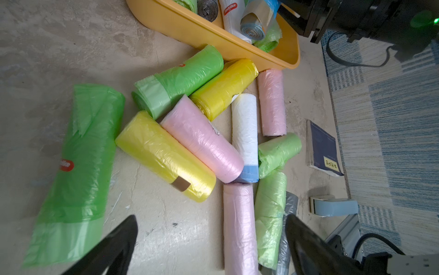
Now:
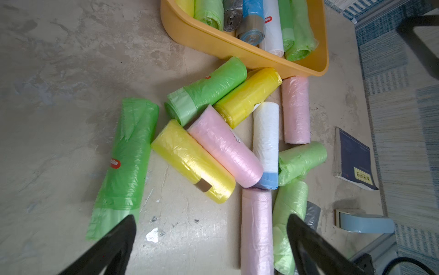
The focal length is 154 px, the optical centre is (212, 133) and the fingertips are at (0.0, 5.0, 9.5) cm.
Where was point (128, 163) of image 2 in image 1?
[84, 163]
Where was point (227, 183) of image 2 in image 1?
[207, 180]
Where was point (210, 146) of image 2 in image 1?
[186, 140]
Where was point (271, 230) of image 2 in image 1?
[254, 224]
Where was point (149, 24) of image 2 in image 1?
[110, 2]
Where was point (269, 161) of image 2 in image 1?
[249, 154]
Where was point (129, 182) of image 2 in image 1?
[86, 187]
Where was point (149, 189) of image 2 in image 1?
[116, 194]
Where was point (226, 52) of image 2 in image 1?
[201, 40]
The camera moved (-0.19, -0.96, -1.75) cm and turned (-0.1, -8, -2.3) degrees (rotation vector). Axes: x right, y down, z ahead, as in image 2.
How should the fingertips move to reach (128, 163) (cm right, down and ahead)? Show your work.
In image 1: (84, 163)
Lens distortion: small
Corrected for the turn = (84, 163) rotated by (0.1, 8, 2.3) degrees = (116, 156)
Disparity in x = 116 - 128 = -12 px
Pixels from centre = 116 - 212 = -96 px
Depth = (focal length * move right - pixels from centre * move ahead) / disparity = (154 * (-0.19) - (-96) * (-1.75)) / (-12) = (-29.26 - 168) / (-12) = -197.26 / (-12) = 16.4 cm
Right of the camera ~ -8.9 cm
Down from the camera ~ 3.0 cm
From the fingertips = (right, down, depth) - fingertips = (-8.9, 3.0, 16.4) - (0.0, 5.0, 9.5) = (-8.9, -2.0, 6.9) cm
Is that point where the fingertips would close? no
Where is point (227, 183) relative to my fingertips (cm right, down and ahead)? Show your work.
In image 1: (207, 180)
Lens distortion: small
Corrected for the turn = (207, 180) rotated by (0.1, 8, 2.3) degrees = (227, 180)
Disparity in y = 180 - 183 = -3 px, too small to triangulate
Estimated depth ~ 21.5 cm
Right of the camera ~ 2.1 cm
Down from the camera ~ 6.6 cm
From the fingertips = (right, down, depth) - fingertips = (2.1, 6.6, 21.5) - (0.0, 5.0, 9.5) = (2.1, 1.6, 12.0) cm
Is that point where the fingertips would close? no
